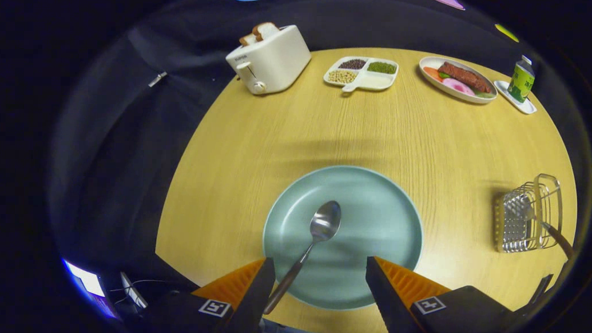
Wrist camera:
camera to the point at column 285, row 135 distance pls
about 341 mm

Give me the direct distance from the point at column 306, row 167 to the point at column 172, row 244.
about 363 mm

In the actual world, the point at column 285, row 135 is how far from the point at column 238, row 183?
about 129 mm

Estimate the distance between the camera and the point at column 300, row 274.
about 201 mm

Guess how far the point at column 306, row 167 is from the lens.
about 287 mm

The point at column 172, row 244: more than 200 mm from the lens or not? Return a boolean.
true

